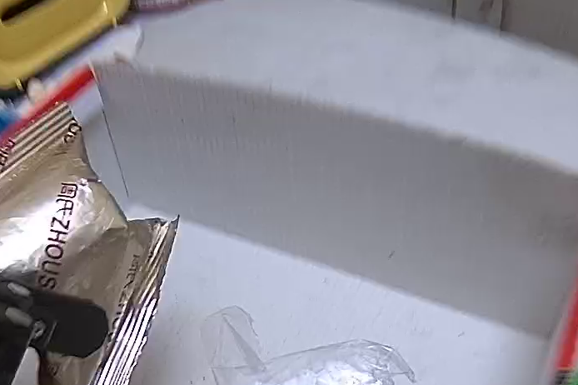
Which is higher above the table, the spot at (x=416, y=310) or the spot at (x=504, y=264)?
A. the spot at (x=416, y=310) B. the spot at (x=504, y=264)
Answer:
B
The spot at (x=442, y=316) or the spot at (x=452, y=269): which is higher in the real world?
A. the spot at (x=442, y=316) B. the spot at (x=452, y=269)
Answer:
B
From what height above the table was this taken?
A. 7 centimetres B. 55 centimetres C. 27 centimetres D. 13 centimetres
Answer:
C
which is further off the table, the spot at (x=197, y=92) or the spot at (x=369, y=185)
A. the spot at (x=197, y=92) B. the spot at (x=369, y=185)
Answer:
A
